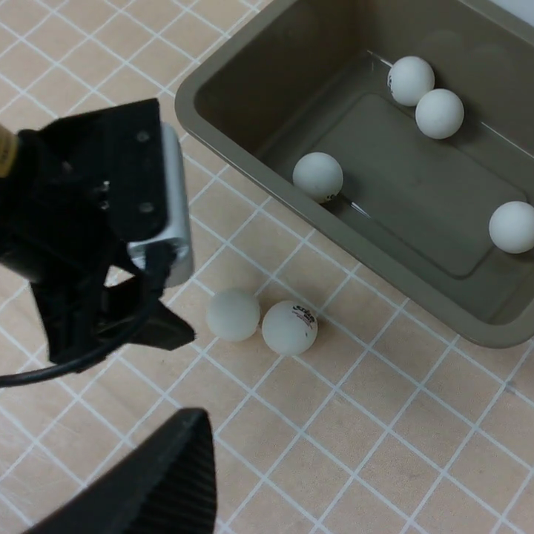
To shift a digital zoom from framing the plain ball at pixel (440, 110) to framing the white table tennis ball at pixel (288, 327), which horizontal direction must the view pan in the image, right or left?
left
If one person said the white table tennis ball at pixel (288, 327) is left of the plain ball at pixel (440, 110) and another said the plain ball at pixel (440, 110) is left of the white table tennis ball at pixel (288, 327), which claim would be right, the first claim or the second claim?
the first claim
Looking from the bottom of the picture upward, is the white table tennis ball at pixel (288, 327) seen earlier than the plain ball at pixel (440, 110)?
yes
